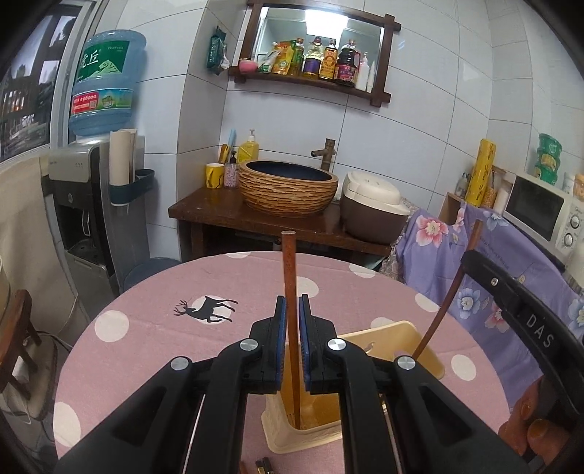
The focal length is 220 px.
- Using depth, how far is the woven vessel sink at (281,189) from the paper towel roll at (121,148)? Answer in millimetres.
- 514 millimeters
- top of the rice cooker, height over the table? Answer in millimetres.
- 186 millimeters
